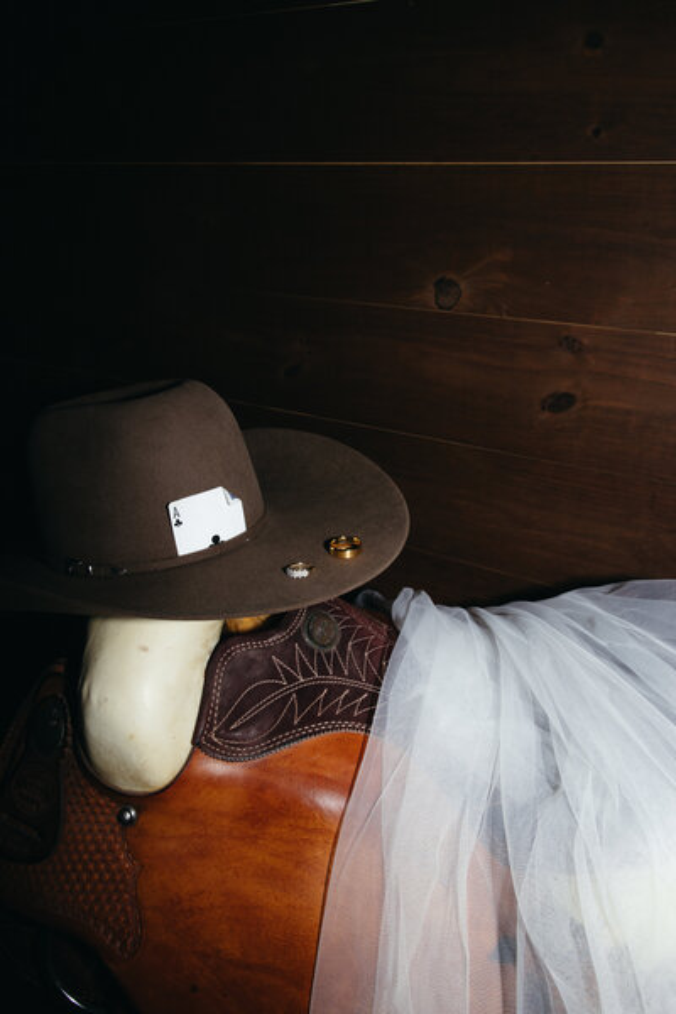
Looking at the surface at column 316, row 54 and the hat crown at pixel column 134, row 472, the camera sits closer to the hat crown at pixel column 134, row 472.
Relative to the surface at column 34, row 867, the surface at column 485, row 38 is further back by 17.4 cm.
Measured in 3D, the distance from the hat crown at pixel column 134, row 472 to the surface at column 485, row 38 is 56.0 cm.
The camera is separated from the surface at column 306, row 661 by 91.9 cm.
